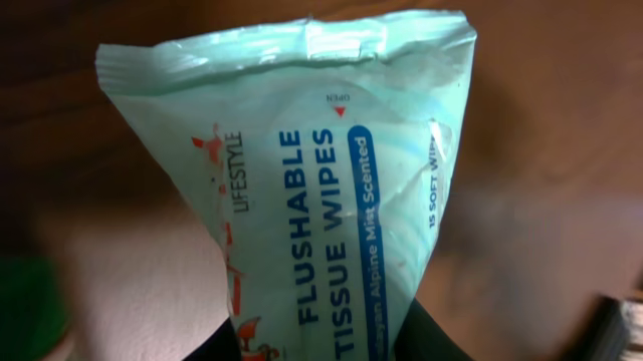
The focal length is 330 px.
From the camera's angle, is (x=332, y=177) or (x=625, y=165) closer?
(x=332, y=177)

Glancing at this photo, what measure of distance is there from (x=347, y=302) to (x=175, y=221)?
12.4cm

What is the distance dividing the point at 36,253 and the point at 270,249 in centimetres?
12.9

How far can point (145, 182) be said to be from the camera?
6.03 inches

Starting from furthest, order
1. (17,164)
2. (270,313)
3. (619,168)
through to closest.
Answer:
(619,168) → (17,164) → (270,313)

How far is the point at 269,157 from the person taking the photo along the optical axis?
0.216 feet

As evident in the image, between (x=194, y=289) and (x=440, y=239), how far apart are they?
18.6cm

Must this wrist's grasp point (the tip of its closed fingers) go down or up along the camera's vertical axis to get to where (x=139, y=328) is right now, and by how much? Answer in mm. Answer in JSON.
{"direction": "down", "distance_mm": 36}

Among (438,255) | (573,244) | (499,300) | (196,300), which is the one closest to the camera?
(196,300)

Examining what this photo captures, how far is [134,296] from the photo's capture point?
152mm

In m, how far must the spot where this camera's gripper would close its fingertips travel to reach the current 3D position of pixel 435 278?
0.189

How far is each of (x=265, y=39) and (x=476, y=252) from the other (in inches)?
9.43

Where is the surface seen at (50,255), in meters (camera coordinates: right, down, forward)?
(-0.115, 0.031, 0.135)

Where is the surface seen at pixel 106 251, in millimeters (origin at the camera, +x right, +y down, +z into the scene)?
(-98, 32, 146)

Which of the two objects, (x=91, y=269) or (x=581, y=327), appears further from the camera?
(x=581, y=327)

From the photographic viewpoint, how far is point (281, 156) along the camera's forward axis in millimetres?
66

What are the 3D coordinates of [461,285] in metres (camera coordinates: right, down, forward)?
(0.116, 0.089, 0.275)

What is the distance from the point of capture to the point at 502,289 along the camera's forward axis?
1.006 ft

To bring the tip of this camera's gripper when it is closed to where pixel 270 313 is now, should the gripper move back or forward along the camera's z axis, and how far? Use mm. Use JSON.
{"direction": "back", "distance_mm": 32}

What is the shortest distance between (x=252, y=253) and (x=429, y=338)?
3.8 centimetres

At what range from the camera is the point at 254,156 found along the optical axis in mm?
66

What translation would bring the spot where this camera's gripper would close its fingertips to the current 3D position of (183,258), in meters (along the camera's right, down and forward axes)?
(-0.069, 0.005, 0.067)

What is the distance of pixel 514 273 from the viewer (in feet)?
1.010

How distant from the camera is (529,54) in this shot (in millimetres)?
305

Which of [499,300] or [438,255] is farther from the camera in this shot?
[499,300]

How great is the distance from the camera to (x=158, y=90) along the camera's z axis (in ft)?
0.493

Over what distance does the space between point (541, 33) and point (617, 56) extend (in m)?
0.169
